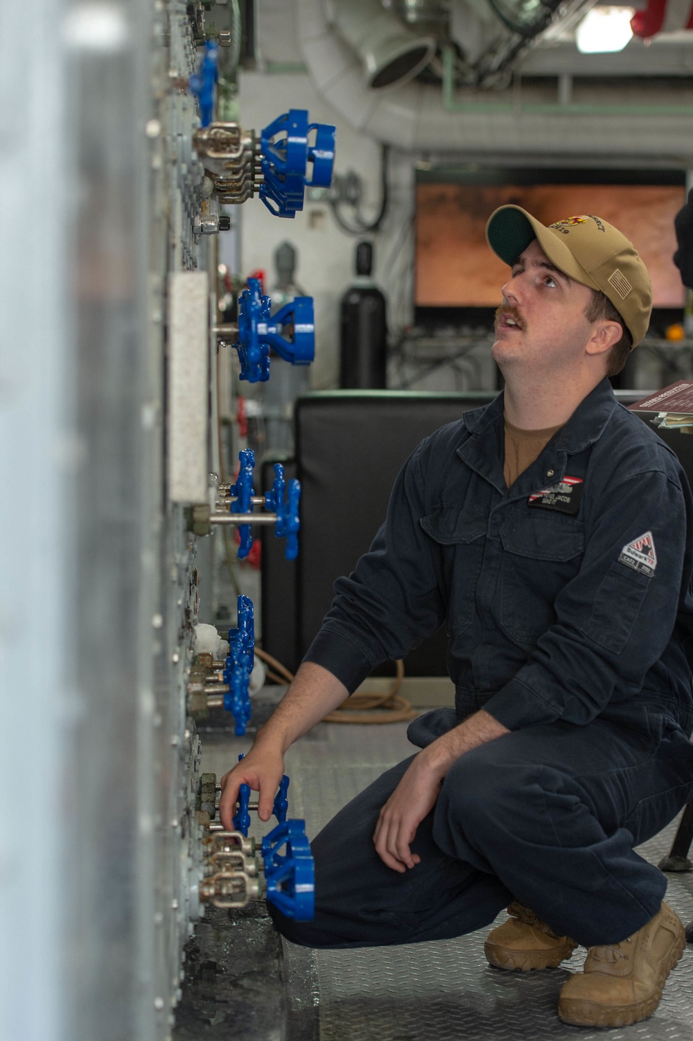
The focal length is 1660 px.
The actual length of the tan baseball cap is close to 0.8 ft.
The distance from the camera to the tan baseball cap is 7.5 ft.
